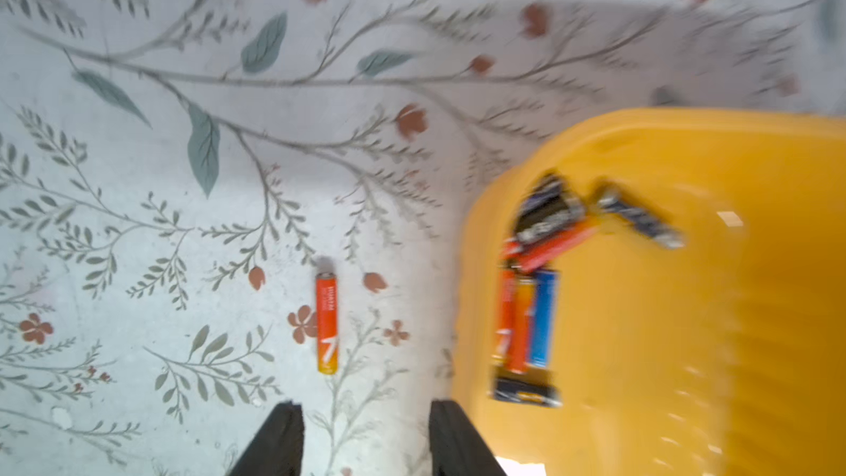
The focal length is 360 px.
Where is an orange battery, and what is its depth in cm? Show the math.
Position in the image: (326, 324)
Edges: (326, 272), (328, 374)
Size in pixels = sqrt((328 - 326)^2 + (374 - 272)^2) = 102 px
True size: about 4.5 cm
Distance = focal length * true size / size in pixels = 360 * 4.5 / 102 = 15.9 cm
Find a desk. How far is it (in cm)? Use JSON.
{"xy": [110, 178], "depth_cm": 16.6}
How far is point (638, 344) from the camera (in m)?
0.17
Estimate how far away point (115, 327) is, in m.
0.17
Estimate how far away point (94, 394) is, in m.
0.17
